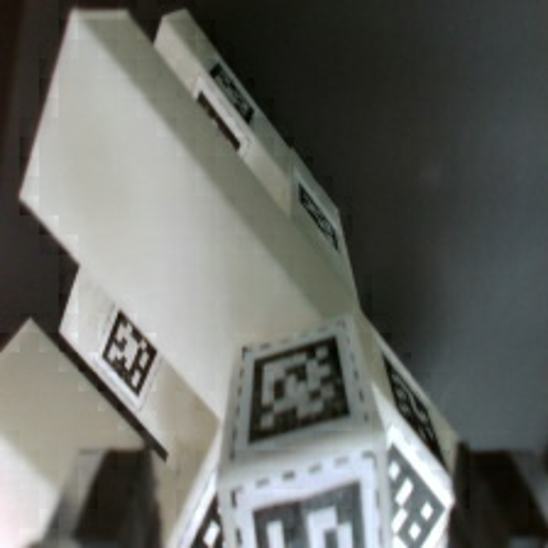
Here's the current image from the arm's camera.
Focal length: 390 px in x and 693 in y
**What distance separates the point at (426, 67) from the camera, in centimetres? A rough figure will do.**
around 18 centimetres

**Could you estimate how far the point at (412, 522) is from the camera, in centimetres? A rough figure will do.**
around 11 centimetres

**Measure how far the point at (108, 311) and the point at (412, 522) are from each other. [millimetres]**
around 142 millimetres

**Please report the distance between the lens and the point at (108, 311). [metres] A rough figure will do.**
around 0.18 metres

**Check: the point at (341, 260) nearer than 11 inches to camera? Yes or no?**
yes

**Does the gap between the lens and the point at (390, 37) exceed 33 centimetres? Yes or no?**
no

